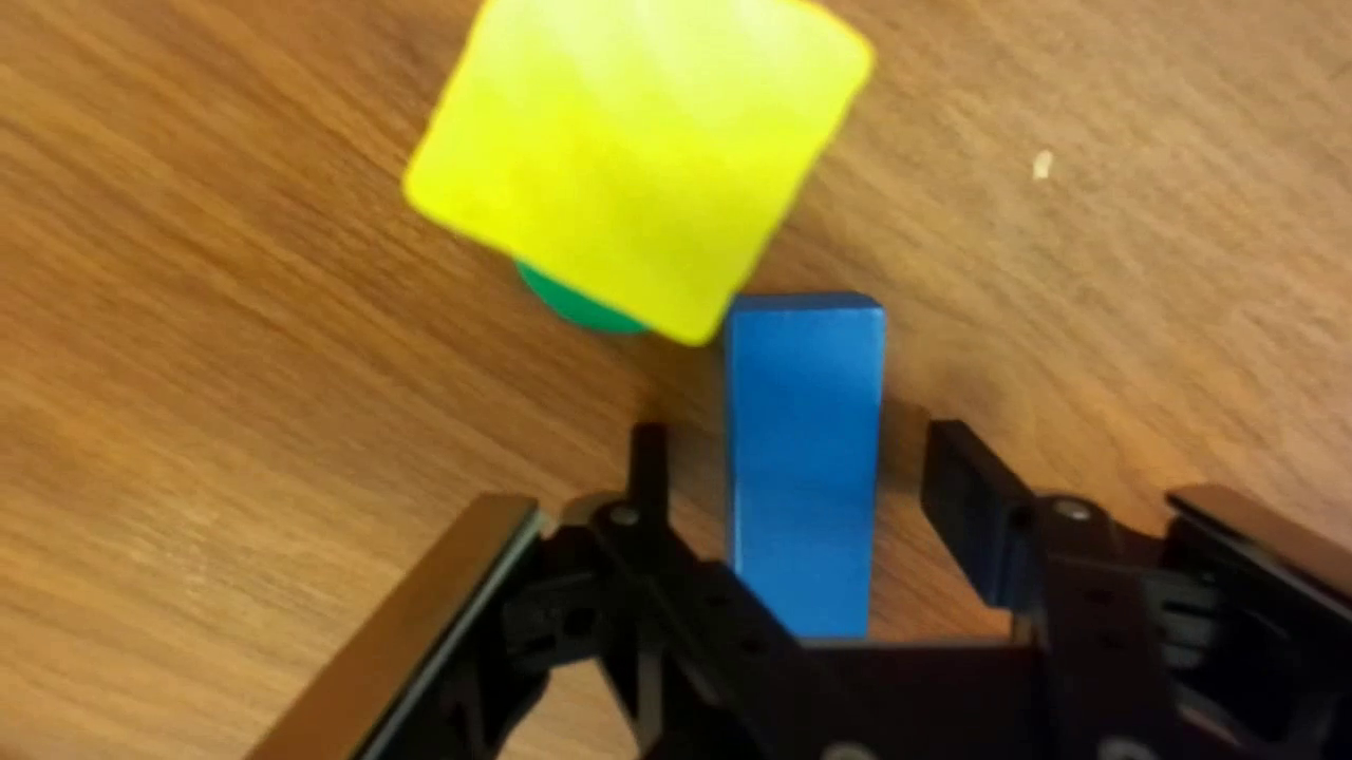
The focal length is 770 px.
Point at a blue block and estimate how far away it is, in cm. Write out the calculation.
Location: (805, 341)
Edge pixels: (729, 465), (876, 465)
Size in pixels = 876 − 729 = 147 px
Actual size ≈ 2.9 cm
Distance from the camera = focal length × actual size / size in pixels = 770 × 2.9 / 147 = 15.2 cm
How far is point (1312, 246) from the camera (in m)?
0.16
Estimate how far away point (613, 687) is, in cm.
12.0
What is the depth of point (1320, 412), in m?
0.18
